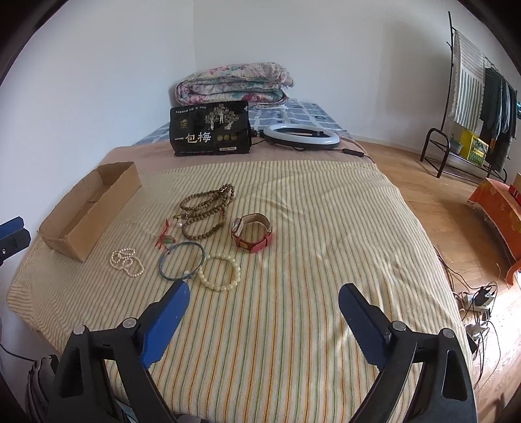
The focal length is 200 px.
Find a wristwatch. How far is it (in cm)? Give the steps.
Location: (239, 222)
Edge pixels: (233, 239), (271, 226)
Size in pixels = √((271 − 233)² + (239 − 226)²) = 40 px
Actual size ≈ 6.1 cm
Depth = focal length × actual size ÷ size in pixels = 200 × 6.1 ÷ 40 = 30.5 cm
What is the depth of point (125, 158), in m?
0.577
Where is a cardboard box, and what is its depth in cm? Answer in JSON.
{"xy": [91, 210], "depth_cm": 25.8}
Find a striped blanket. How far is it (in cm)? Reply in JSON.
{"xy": [266, 350], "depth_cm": 17.7}
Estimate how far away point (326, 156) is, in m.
0.508
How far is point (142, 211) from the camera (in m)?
0.343
